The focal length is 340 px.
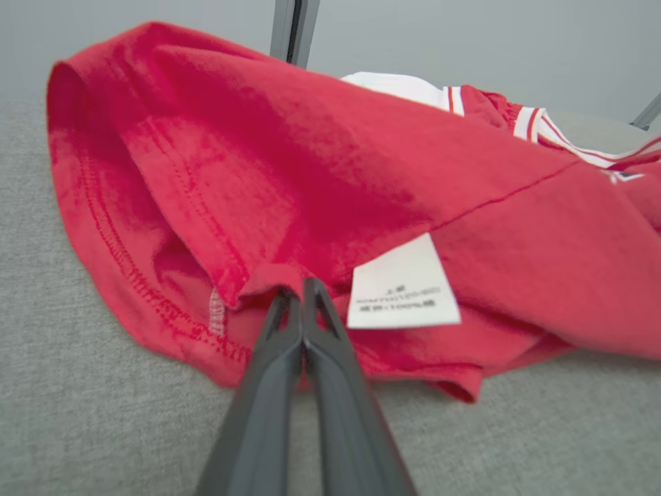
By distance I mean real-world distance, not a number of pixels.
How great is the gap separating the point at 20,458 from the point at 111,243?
7.3 cm

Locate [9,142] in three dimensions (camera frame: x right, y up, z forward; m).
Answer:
(-0.169, 0.056, 0.163)

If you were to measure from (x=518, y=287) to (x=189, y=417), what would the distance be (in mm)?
114

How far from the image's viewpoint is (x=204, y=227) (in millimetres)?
127

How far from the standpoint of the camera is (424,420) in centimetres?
12.0

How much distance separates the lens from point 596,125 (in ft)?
1.590

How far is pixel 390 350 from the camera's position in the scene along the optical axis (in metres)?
0.110

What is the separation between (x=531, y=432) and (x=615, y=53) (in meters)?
1.017

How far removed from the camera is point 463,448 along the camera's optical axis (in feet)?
0.385

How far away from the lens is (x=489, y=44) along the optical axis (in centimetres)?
67.3

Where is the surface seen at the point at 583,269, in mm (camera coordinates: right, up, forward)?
(89, -7, 121)

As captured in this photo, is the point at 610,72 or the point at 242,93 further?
the point at 610,72

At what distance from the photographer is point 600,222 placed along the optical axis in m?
0.124

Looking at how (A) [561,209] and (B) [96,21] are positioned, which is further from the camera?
(B) [96,21]

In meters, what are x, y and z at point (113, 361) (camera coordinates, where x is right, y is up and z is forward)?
(-0.072, -0.038, 0.105)

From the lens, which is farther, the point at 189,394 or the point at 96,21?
the point at 96,21

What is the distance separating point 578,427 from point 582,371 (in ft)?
0.094

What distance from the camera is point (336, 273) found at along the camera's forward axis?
4.50 inches

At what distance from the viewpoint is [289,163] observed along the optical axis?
130mm

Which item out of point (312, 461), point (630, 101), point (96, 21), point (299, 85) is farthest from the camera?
point (630, 101)

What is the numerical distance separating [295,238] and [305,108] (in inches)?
1.87

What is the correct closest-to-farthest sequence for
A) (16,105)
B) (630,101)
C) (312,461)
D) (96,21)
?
(312,461), (16,105), (96,21), (630,101)

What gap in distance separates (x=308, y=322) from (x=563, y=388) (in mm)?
131
